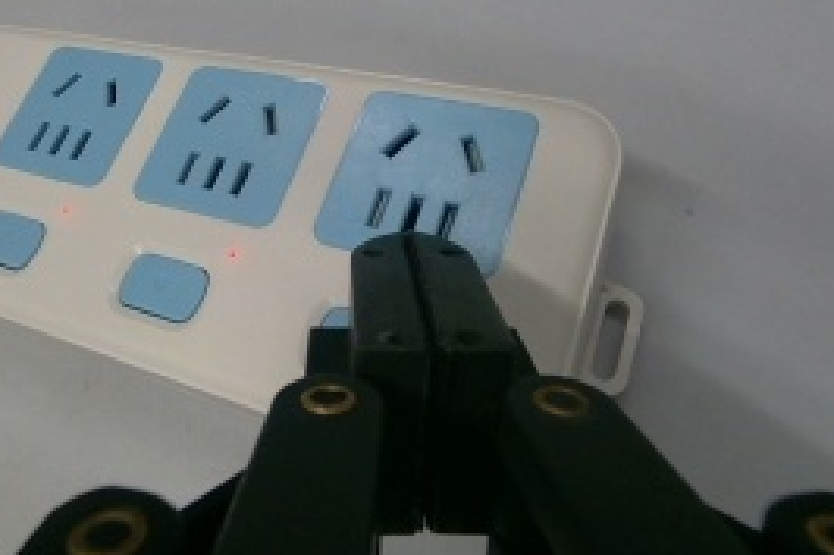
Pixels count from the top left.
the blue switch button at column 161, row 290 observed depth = 0.129 m
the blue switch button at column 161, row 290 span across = 0.011 m
